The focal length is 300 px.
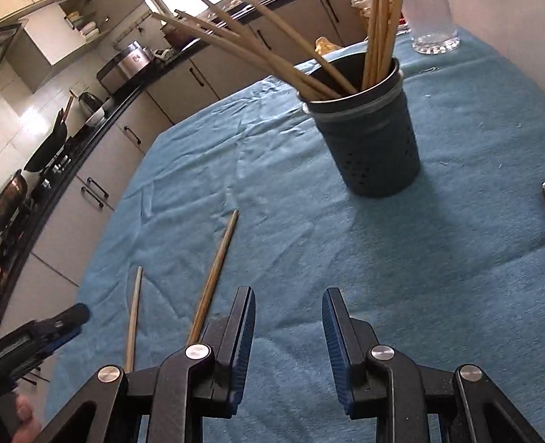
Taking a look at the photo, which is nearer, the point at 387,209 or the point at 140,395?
the point at 140,395

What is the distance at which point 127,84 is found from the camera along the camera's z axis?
1478mm

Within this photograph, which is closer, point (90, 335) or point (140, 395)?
point (140, 395)

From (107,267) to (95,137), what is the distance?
3.383 ft

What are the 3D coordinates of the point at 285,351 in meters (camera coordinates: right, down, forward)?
(0.008, 0.092, 0.197)

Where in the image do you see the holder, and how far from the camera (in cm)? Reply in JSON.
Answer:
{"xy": [369, 131], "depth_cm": 19.0}

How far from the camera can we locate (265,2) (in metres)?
1.17

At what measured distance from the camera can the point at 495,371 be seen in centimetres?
11.6

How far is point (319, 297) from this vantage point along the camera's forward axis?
0.21 meters

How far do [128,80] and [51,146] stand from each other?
614 mm

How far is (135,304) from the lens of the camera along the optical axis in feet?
1.01

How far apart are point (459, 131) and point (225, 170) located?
291mm

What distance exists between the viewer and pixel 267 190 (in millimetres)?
320

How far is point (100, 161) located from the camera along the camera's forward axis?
1.17 metres

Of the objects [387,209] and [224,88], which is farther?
[224,88]

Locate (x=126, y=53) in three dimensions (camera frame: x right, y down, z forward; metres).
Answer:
(-0.855, -0.962, 1.364)

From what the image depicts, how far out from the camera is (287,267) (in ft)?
0.80

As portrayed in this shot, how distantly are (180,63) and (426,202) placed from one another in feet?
5.18
